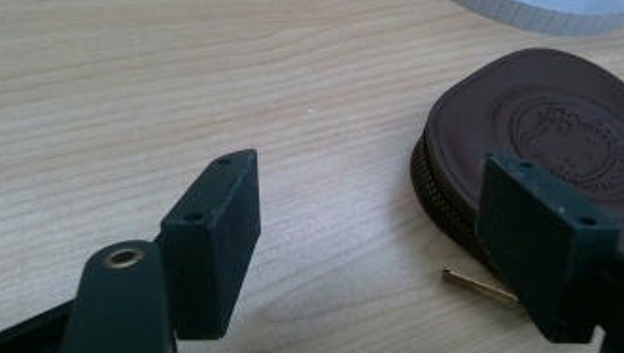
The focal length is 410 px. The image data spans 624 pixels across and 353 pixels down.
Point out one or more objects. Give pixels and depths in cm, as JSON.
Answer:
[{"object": "brown round-cornered zip pouch", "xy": [572, 148], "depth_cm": 14.2}, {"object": "white stand", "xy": [543, 10], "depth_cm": 22.7}]

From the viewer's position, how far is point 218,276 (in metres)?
0.074

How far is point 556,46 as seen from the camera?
22.9cm

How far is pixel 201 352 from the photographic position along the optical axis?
0.391 feet

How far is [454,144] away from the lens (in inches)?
5.46

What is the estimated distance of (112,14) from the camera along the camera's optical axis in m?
0.198

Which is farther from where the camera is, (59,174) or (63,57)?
(63,57)

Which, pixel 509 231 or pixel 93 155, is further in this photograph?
pixel 93 155

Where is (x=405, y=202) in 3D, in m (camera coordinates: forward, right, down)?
(0.156, 0.036, 0.010)

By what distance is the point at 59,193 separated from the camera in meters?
0.142

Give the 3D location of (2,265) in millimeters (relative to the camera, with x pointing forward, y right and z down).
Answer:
(126, -91, 26)

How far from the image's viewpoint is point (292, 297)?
0.429 feet

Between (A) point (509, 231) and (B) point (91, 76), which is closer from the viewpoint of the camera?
(A) point (509, 231)

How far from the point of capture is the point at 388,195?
15.7 centimetres

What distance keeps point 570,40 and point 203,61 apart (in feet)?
0.695

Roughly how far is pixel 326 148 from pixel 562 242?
0.350 ft

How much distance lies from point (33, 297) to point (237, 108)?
0.094 m

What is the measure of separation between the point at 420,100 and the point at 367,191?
0.199ft
